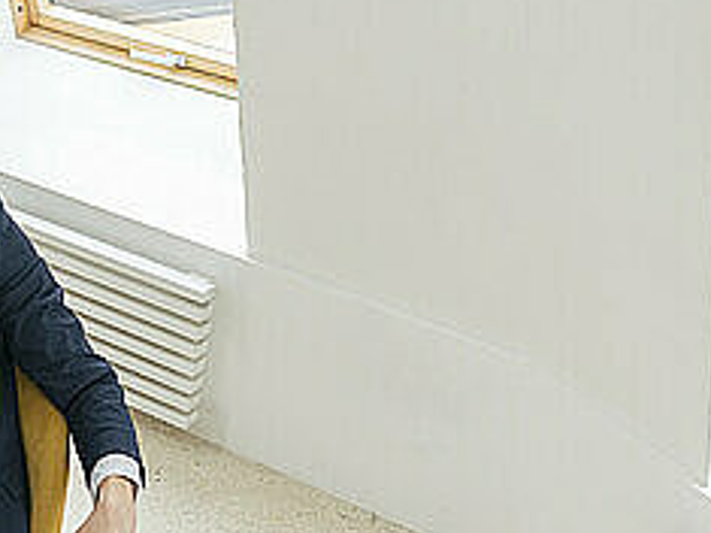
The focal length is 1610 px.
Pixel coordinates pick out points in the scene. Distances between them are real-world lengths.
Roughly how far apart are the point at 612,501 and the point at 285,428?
862mm

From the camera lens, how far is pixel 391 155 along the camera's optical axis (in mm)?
2886

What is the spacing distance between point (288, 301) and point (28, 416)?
105 cm

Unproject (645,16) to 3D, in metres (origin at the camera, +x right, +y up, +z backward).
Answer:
(0.40, 0.35, -2.29)

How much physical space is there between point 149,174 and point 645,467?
1491 millimetres

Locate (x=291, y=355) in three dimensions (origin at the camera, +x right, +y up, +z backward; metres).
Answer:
(-0.13, -0.18, -3.29)

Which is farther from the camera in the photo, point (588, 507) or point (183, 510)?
point (183, 510)

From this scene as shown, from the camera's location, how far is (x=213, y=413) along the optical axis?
350cm

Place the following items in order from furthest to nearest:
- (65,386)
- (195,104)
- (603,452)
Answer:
(195,104) > (603,452) > (65,386)

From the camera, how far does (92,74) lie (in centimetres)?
406

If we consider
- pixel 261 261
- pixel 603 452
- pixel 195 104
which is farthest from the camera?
pixel 195 104

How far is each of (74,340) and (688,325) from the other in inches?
36.0

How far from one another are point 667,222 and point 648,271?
105mm

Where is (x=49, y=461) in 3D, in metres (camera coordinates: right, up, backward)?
(-0.43, -0.27, -2.22)

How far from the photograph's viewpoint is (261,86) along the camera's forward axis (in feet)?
9.86

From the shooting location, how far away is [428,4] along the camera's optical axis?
2.63m

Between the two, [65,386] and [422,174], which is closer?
[65,386]

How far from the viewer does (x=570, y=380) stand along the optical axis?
278 centimetres

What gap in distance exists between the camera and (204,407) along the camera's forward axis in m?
3.51

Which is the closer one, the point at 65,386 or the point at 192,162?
the point at 65,386

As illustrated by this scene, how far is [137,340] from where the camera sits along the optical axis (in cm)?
346

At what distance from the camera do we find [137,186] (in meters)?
3.61

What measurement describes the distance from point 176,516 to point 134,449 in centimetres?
115
